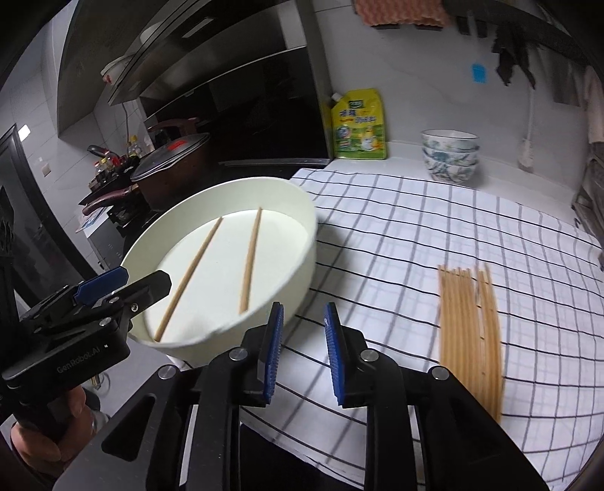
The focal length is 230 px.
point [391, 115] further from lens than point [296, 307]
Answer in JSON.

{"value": true}

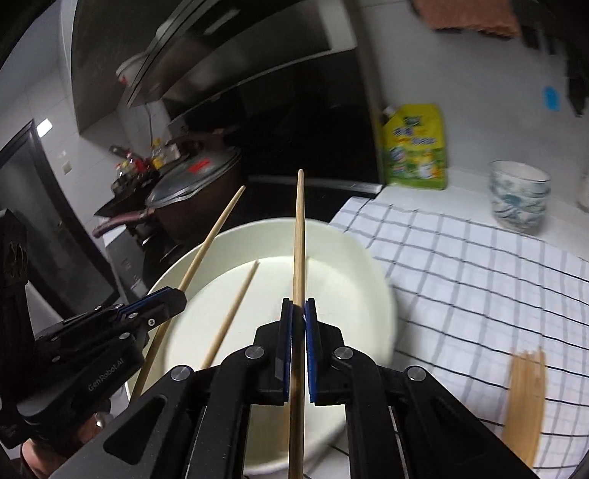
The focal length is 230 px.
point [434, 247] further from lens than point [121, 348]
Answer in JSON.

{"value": true}

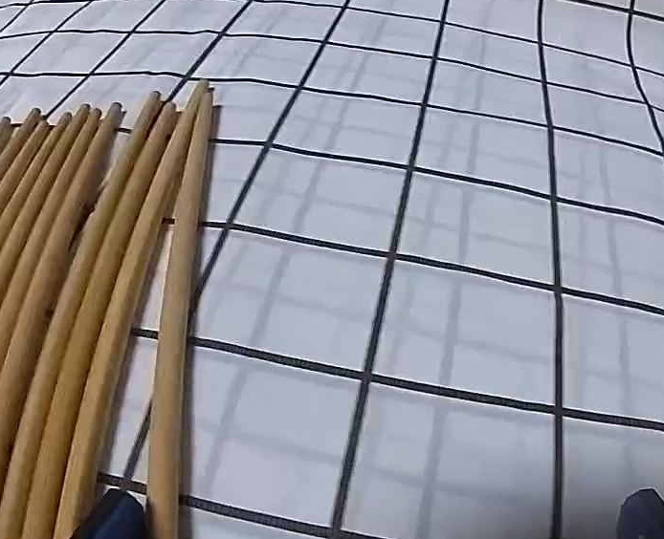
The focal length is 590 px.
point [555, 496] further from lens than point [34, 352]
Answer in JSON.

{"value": false}

